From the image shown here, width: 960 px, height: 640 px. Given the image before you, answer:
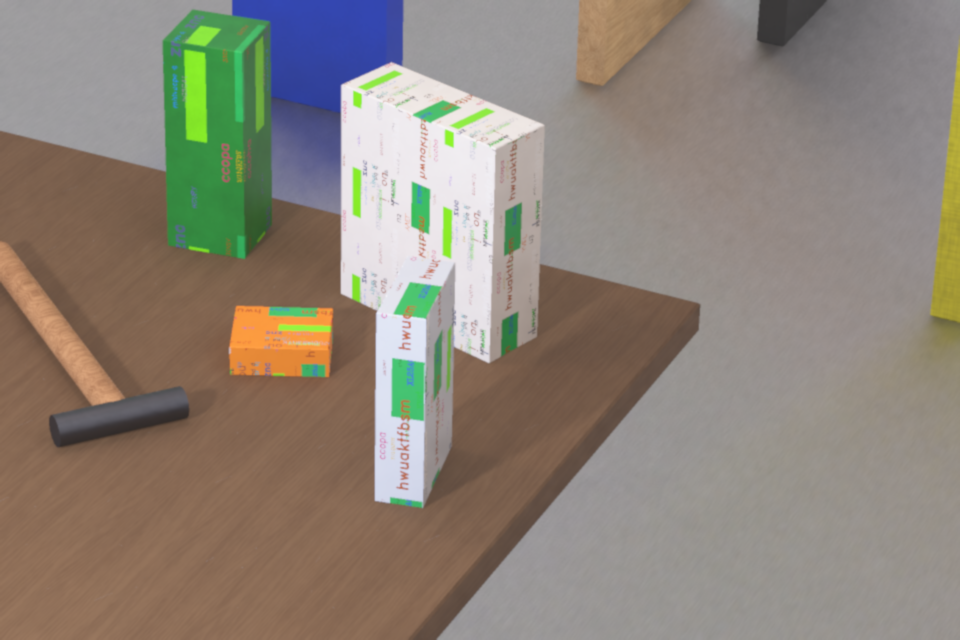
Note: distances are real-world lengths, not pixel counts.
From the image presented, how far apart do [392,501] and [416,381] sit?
0.372 ft

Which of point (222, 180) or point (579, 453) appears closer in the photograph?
point (579, 453)

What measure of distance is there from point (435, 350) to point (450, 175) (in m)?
0.228

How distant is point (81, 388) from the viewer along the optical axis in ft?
8.736

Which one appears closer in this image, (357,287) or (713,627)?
(357,287)

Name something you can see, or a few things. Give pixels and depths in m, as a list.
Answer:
- hammer (84, 370): 2.667 m

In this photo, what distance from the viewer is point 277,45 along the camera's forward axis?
5.160 meters

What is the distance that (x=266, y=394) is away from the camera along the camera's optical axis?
2.686 metres

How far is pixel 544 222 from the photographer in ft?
15.971

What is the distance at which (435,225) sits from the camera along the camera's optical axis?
8.924 feet

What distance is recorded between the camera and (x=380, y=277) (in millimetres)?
2792

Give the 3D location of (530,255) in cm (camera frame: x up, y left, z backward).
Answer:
(5.4, -4.2, -272.8)

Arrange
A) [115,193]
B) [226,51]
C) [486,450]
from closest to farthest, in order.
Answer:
[486,450] < [226,51] < [115,193]

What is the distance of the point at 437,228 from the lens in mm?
2720

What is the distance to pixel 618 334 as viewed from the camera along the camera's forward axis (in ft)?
9.140

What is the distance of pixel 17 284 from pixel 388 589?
529 millimetres

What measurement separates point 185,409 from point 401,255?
248mm

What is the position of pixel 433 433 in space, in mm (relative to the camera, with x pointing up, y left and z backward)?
(-88, 36, -2544)
